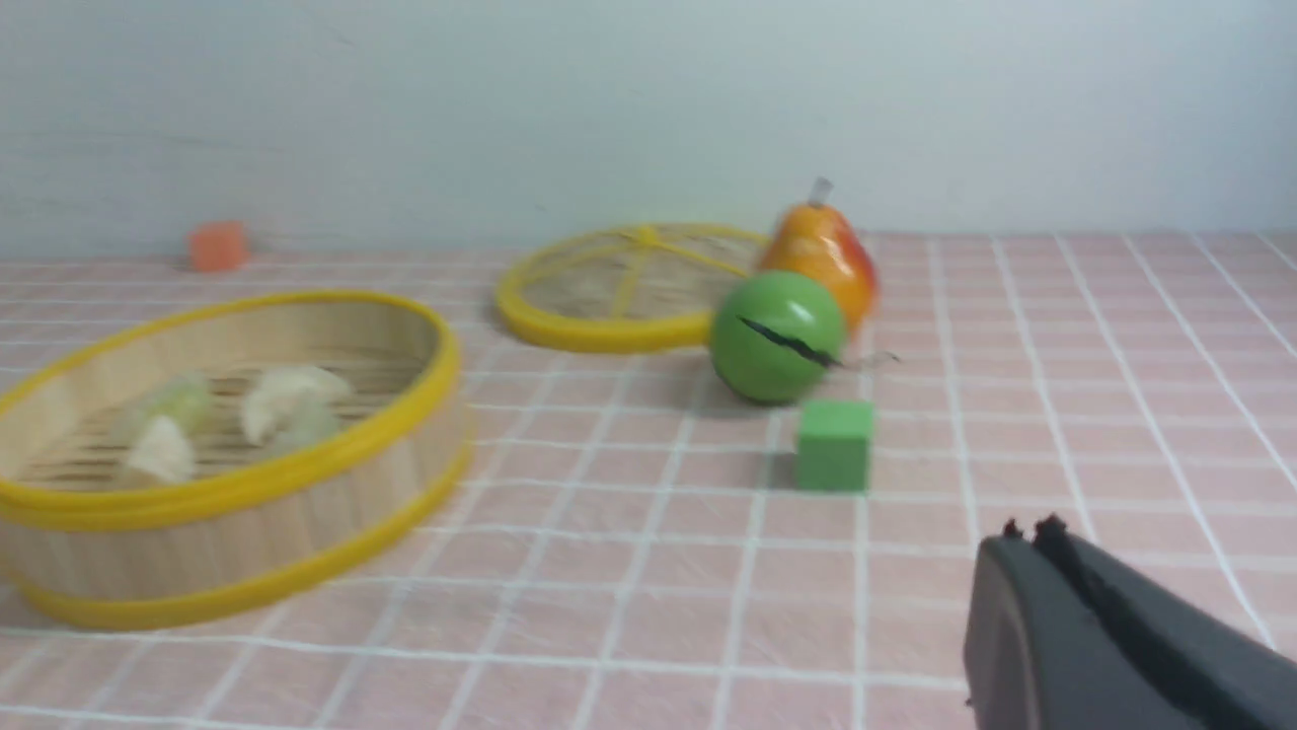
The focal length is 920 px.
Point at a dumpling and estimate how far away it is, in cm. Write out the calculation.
Position in the image: (290, 383)
Endpoints: (241, 421), (327, 372)
Apparent size = sqrt((327 - 241)**2 + (421 - 372)**2) = 99 px
Actual size ~ 5.1 cm
Distance = focal length * actual size / apparent size = 920 * 5.1 / 99 = 47.4 cm
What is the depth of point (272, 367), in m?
0.566
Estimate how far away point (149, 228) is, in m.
0.871
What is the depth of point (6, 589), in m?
0.421
